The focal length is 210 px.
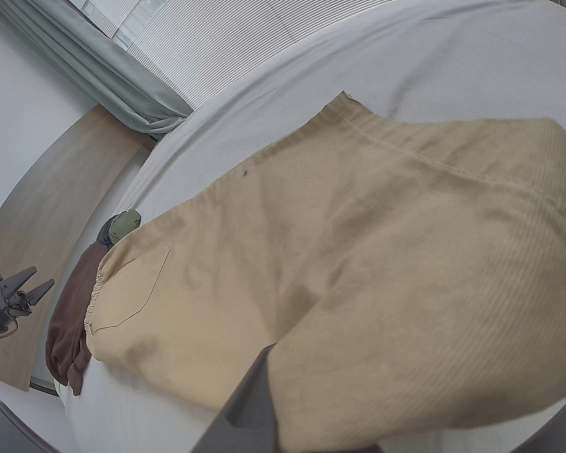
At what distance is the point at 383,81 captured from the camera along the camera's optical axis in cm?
20.5

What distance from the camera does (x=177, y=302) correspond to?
0.15 meters

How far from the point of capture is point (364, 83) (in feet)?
0.73

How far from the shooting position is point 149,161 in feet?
3.21

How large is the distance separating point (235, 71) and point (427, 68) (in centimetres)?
118.2

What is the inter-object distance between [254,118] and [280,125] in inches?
4.42

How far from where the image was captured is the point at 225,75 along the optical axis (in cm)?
103.9

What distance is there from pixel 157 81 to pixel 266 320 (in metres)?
1.41

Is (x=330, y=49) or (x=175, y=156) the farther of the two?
(x=175, y=156)

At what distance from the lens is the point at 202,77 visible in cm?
103.8

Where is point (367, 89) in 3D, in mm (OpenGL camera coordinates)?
(98, 161, -211)

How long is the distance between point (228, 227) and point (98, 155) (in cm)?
123.3

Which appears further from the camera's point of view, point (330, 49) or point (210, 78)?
point (210, 78)

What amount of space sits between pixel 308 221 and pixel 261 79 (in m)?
0.58

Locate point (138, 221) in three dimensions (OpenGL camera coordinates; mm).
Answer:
(-350, 16, -451)

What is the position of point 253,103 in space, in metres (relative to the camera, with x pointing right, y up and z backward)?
(-0.066, 0.271, -0.426)

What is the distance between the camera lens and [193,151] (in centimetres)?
48.1

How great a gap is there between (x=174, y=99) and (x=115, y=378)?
135.9 centimetres

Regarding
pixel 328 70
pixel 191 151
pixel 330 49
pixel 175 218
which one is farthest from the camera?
pixel 191 151

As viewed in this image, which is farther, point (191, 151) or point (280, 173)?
point (191, 151)

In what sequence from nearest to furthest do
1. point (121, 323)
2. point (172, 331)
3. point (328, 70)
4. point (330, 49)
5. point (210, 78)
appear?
point (172, 331), point (121, 323), point (328, 70), point (330, 49), point (210, 78)

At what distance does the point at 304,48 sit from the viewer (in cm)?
57.0

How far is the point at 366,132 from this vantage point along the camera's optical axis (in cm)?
15.0
